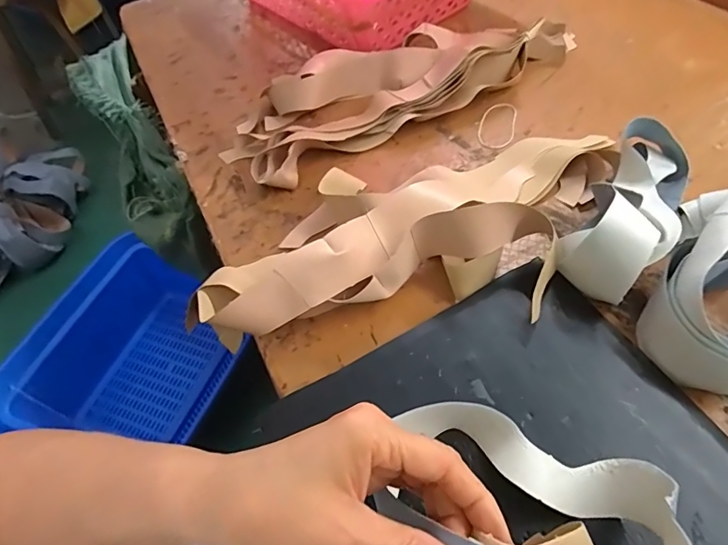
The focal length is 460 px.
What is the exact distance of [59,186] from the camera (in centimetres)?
147.9

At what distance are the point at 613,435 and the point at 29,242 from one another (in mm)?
1551

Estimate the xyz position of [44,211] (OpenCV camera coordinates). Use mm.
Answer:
(-947, -184, 1437)

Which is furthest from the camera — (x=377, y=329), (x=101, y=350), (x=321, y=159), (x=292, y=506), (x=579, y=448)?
(x=101, y=350)

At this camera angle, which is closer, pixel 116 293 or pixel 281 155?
pixel 281 155

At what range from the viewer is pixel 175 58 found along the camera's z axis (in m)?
0.775

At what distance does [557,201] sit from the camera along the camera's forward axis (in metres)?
0.515

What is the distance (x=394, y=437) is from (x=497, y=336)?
223 mm

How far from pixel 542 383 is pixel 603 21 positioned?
624mm

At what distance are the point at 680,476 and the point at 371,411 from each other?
0.270 metres

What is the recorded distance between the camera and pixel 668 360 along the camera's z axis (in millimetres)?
376

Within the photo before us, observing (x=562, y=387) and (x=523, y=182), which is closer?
(x=562, y=387)

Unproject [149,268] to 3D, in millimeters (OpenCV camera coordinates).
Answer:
(-567, -10, 1267)

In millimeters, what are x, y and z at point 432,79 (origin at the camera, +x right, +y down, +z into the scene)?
(97, -268, 633)

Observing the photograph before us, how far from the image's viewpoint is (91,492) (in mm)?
258

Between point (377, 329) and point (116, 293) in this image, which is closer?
point (377, 329)

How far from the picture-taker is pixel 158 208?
0.818 meters

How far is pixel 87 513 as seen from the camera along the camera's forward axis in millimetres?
252

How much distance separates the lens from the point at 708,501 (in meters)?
0.318

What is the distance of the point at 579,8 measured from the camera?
0.707m

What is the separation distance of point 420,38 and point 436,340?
450 mm

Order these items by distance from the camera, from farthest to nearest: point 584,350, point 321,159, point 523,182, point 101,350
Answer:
point 101,350 > point 321,159 > point 523,182 > point 584,350

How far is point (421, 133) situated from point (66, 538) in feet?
1.755
